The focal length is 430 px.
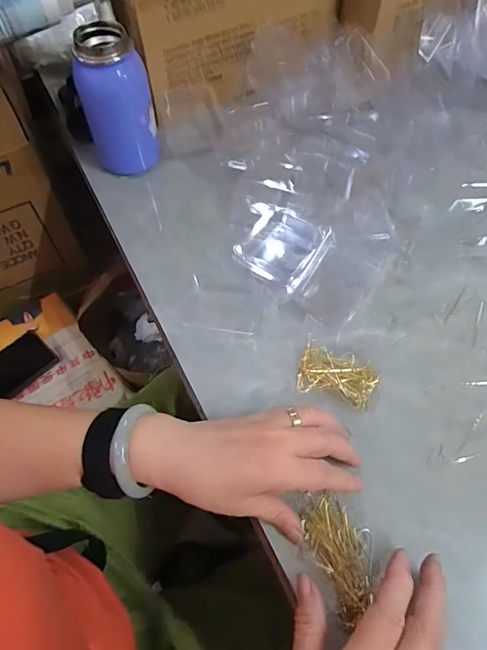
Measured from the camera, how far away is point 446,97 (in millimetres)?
563

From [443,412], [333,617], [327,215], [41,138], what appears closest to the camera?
[333,617]

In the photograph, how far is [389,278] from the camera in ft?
1.478

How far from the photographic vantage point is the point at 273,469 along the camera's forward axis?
29.7 cm

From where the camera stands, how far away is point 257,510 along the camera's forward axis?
0.317 metres

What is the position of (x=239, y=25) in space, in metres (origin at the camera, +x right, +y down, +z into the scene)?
(-0.005, -0.371, 0.537)

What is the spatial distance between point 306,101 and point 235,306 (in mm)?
316

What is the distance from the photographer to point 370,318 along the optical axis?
430mm

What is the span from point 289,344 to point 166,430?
15.2cm

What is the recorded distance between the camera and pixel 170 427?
0.317m

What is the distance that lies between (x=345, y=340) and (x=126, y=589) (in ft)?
1.063

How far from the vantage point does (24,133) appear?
0.570 metres

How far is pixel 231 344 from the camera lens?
41.8cm

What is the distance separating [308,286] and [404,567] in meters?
0.256

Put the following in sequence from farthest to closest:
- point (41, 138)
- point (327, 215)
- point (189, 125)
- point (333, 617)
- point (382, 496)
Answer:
1. point (41, 138)
2. point (189, 125)
3. point (327, 215)
4. point (382, 496)
5. point (333, 617)

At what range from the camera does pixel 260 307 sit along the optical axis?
436 mm

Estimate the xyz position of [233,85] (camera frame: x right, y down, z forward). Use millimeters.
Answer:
(-13, -328, 596)

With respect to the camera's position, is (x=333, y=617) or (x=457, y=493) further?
(x=457, y=493)

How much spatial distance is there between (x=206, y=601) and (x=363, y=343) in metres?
0.365

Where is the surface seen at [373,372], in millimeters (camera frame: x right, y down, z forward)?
(118, 43, 394)

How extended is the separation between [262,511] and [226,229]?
303 millimetres

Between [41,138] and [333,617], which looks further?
[41,138]

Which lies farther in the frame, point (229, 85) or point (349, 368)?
point (229, 85)
